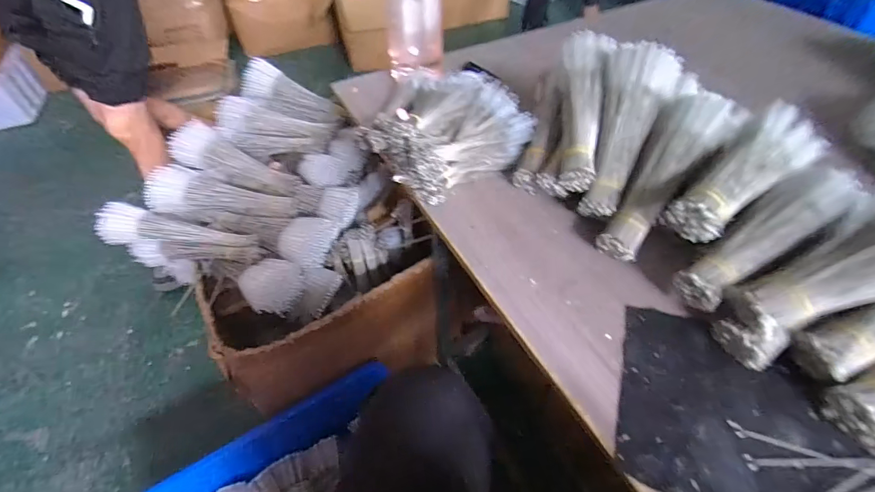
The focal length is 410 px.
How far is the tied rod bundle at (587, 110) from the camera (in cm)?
59.0
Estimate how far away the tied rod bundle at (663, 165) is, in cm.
54.3
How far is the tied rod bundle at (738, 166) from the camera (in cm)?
49.3
